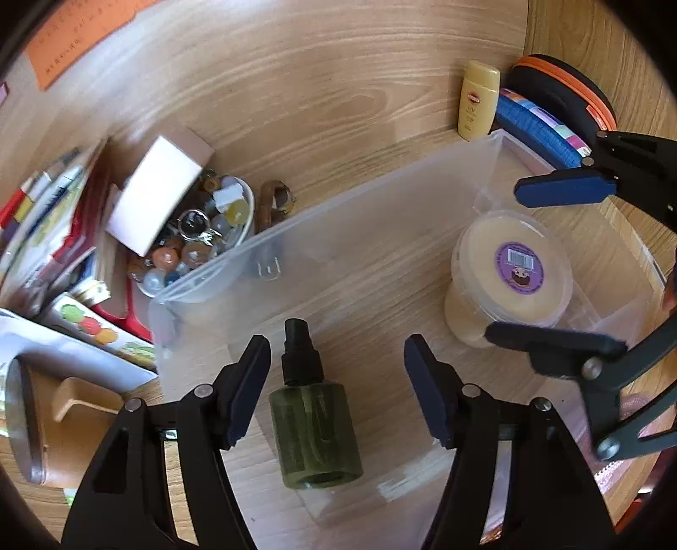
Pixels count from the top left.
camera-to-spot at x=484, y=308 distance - 9.8 cm
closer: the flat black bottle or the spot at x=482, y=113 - not found
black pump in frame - YES
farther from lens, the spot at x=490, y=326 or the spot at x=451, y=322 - the spot at x=451, y=322
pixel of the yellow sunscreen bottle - x=478, y=102
